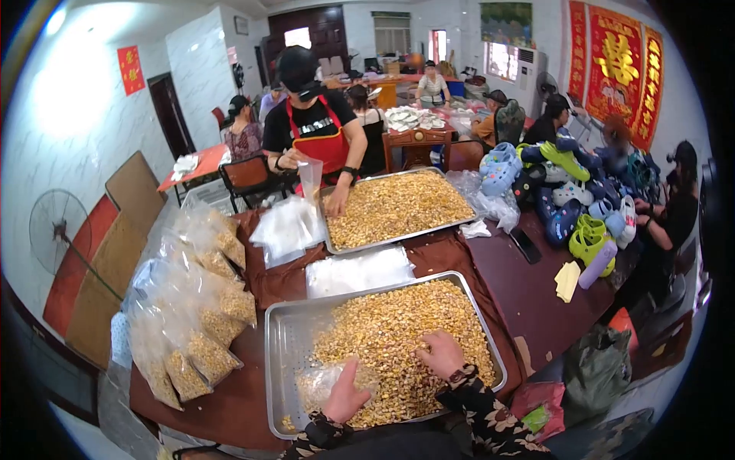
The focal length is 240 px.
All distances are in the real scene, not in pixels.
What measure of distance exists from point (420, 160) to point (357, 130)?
680 mm

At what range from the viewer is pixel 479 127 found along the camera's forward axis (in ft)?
7.004

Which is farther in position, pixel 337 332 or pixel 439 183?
pixel 439 183

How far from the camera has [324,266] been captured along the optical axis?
748mm

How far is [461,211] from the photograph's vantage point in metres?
0.863

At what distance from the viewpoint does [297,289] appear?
70.6cm

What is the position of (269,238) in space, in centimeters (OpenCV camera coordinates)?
(-34.3, 7.4, 86.4)

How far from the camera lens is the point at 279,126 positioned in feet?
2.968

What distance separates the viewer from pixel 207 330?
532 millimetres

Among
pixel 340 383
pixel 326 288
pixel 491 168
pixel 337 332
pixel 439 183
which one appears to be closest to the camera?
pixel 340 383

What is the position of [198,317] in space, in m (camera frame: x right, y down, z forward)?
(-0.475, 0.292, 0.538)

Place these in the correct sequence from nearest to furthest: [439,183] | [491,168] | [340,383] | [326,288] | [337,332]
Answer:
1. [340,383]
2. [337,332]
3. [326,288]
4. [439,183]
5. [491,168]

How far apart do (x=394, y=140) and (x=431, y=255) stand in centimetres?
80.9

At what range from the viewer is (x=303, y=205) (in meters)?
0.986

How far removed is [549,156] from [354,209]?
907 millimetres

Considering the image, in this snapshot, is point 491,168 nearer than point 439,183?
No

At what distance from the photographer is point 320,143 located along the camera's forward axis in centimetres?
94.0

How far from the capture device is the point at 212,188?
2245mm

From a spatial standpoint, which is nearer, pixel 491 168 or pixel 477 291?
pixel 477 291

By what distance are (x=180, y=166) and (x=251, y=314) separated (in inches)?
106.22

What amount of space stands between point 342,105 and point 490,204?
0.756 m

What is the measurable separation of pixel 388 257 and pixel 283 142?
63.2 centimetres

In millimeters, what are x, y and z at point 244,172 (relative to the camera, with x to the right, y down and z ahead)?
(-983, -400, 1843)
